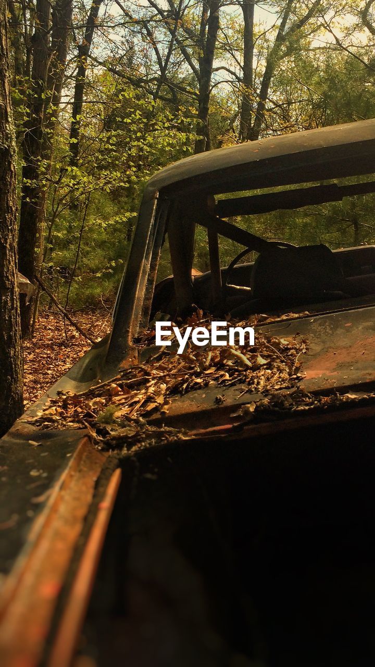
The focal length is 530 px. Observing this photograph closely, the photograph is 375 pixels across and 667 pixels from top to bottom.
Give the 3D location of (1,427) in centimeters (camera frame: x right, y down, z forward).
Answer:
(-132, 67, 381)

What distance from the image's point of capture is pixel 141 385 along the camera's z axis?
1.91 m

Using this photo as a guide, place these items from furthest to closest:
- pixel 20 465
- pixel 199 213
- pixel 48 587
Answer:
pixel 199 213 > pixel 20 465 > pixel 48 587

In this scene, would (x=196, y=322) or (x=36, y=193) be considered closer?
(x=196, y=322)

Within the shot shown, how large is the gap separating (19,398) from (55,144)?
21.3 feet

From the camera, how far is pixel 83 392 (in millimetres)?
1976

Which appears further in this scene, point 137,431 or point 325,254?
point 325,254

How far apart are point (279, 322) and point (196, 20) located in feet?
60.0

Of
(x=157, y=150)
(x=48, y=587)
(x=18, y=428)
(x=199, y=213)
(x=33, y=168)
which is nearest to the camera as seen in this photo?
(x=48, y=587)

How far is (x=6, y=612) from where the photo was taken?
2.24ft

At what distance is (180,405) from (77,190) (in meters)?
7.82

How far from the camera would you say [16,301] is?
3.90 meters

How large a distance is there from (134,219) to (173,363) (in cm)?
1250

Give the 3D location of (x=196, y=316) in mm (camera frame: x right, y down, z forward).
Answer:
(47, -88, 2768)

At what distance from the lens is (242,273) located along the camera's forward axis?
484 centimetres

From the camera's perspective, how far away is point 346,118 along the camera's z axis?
393 inches

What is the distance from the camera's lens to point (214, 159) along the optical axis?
9.19 feet

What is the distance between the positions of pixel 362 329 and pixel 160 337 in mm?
862

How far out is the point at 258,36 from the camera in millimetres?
18766

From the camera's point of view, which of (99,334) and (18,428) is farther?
(99,334)

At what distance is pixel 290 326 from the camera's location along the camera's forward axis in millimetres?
2332

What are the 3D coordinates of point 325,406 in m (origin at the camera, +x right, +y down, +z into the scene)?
(0.37, 0.20, 1.42)

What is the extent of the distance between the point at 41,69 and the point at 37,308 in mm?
3856
